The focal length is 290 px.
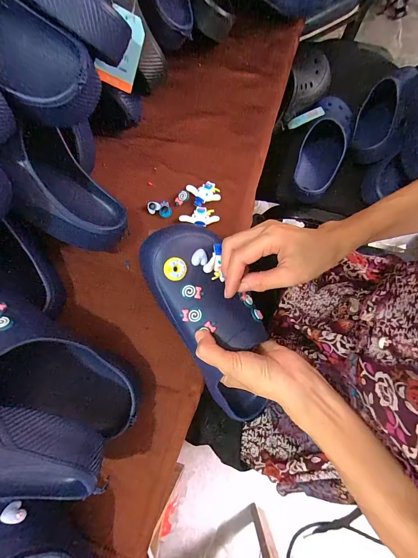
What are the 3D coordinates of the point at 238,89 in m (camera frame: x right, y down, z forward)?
(0.053, -0.336, 0.505)

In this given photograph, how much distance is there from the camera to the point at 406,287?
320 millimetres

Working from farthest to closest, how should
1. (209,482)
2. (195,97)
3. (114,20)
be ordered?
(209,482)
(195,97)
(114,20)

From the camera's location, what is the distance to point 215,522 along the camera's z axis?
3.004 feet

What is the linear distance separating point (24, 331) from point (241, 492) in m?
0.92

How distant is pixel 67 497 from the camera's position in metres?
0.28

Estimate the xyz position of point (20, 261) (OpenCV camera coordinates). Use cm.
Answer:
(-24.2, -2.2, 36.6)

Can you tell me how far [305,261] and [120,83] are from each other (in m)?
0.33

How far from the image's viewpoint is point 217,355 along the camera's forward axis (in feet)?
0.91

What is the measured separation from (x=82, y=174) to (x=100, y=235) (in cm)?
10.8

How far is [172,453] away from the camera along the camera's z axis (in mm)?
366

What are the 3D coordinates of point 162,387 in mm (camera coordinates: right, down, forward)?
(-62, 144, 379)

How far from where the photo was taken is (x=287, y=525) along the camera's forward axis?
778mm

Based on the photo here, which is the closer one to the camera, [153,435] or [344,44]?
[153,435]

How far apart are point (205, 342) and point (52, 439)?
0.16 meters

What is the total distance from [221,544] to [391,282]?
102.3 centimetres

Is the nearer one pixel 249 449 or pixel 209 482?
pixel 249 449

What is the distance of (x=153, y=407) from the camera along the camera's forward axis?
1.219 ft

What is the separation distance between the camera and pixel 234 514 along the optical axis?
0.92m

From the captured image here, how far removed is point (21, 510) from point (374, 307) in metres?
0.43

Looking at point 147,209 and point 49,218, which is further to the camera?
point 147,209

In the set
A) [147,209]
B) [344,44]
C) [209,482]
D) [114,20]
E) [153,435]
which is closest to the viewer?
[114,20]

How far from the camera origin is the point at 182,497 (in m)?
0.92
